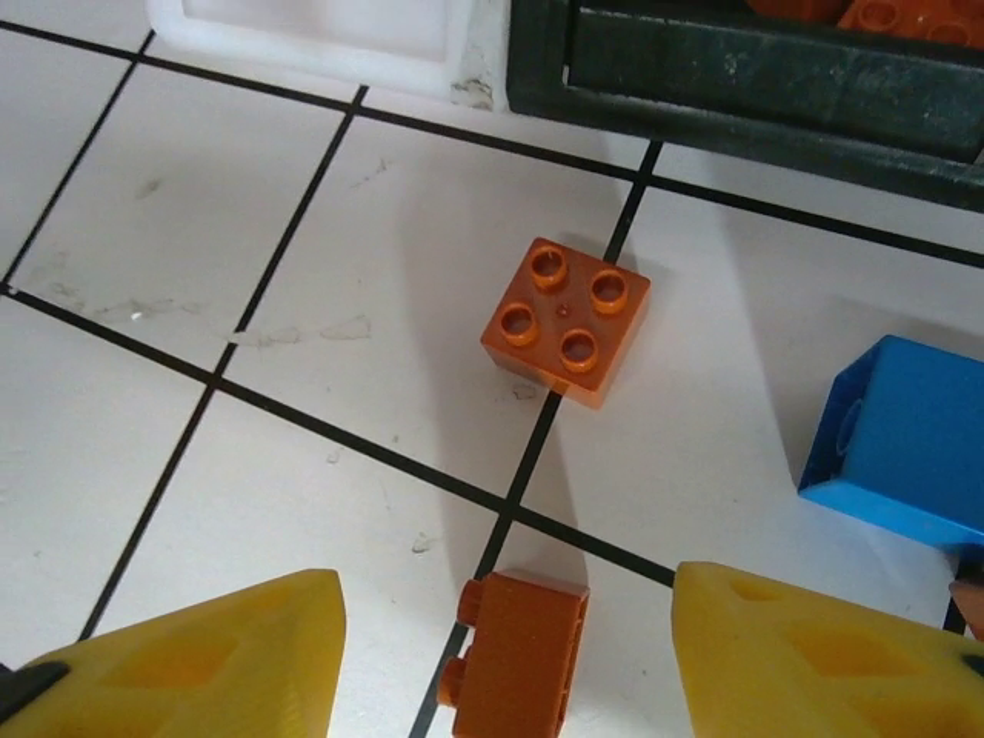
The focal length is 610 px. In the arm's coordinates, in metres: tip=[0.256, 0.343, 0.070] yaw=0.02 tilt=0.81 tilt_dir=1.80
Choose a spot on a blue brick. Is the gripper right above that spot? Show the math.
Blue brick: pixel (897, 454)
Where the gripper would land: (538, 593)
Gap right in the picture ~ 0.069 m
Gap up in the picture ~ 0.024 m
Picture right, in the arm's axes = (cos(yaw), sin(yaw)) = (cos(0.02), sin(0.02)) = (1.000, 0.020)
Picture up, in the arm's axes = (-sin(yaw), cos(yaw)) = (-0.020, 1.000)
Move = gap right * picture right + gap up * picture up = 0.069 * (1.000, 0.020) + 0.024 * (-0.020, 1.000) = (0.069, 0.025) m
Target = tip + move = (0.256, 0.343) + (0.069, 0.025) = (0.325, 0.368) m
Distance to move = sqrt(0.069**2 + 0.025**2) = 0.073 m
Lined up (within 0.02 m)? 0.073 >= 0.02, so no
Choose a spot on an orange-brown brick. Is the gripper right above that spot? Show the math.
Orange-brown brick: pixel (508, 688)
Where the gripper would land: (538, 593)
Gap right in the picture ~ -0.007 m
Gap up in the picture ~ -0.018 m
Picture right, in the arm's axes = (cos(yaw), sin(yaw)) = (cos(0.02), sin(0.02)) = (1.000, 0.020)
Picture up, in the arm's axes = (-sin(yaw), cos(yaw)) = (-0.020, 1.000)
Move = gap right * picture right + gap up * picture up = -0.007 * (1.000, 0.020) + (-0.018) * (-0.020, 1.000) = (-0.007, -0.018) m
Target = tip + move = (0.256, 0.343) + (-0.007, -0.018) = (0.249, 0.325) m
Distance to move = sqrt((-0.007)**2 + (-0.018)**2) = 0.019 m
Lined up (within 0.02 m)? 0.019 < 0.02, so yes
